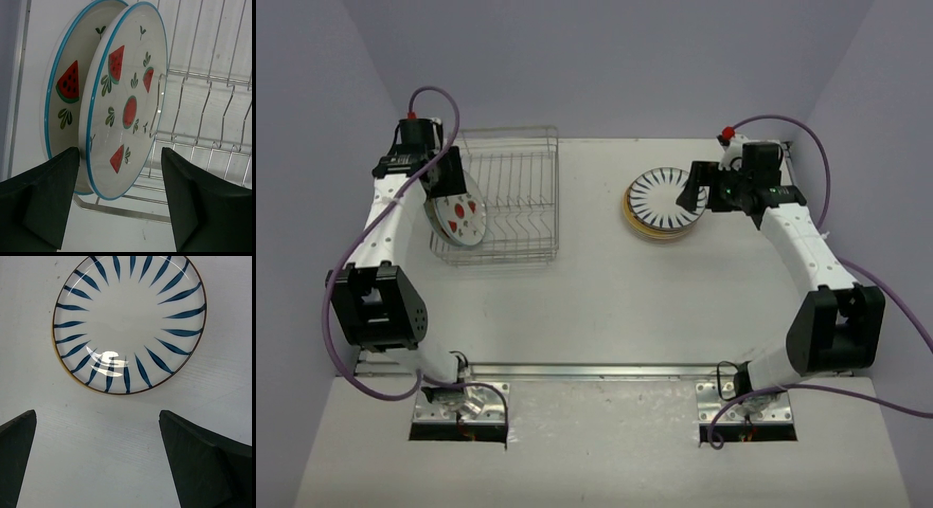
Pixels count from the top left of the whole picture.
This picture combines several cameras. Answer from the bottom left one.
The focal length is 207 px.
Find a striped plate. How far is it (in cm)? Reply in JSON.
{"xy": [131, 325], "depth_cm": 27.7}
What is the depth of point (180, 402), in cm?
30.9
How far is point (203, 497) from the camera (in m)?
0.087
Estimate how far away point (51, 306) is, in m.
0.378
